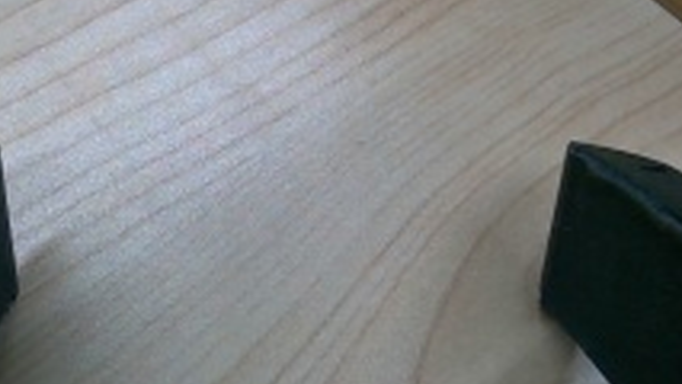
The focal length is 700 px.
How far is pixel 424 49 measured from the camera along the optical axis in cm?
12.3

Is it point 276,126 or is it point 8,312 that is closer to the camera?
point 8,312

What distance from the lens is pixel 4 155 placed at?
10.3cm

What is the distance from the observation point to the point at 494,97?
4.77 inches

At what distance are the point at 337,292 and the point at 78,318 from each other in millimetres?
38

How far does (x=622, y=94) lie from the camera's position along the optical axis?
0.125 m

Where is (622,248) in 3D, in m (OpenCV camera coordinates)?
(0.031, 0.006, 0.084)

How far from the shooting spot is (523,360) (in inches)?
4.05

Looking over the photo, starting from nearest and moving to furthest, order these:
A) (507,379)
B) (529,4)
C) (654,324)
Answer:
(654,324)
(507,379)
(529,4)

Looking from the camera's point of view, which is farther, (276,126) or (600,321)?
(276,126)

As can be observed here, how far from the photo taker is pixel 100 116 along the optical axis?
0.109 m

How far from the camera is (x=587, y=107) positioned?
123mm

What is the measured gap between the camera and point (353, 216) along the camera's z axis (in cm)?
10.8

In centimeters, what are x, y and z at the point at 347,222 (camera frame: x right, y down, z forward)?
(0.1, 0.5, 10.8)

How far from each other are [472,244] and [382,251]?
14 millimetres

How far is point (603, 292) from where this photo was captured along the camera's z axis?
88 millimetres

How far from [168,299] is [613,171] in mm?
60

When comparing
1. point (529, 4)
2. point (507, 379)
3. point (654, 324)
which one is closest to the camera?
point (654, 324)

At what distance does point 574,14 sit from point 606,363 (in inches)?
2.68

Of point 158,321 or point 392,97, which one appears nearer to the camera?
point 158,321

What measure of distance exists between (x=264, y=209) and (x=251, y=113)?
1.7cm

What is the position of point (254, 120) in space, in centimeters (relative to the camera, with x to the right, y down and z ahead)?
(-1.4, -1.2, 11.3)
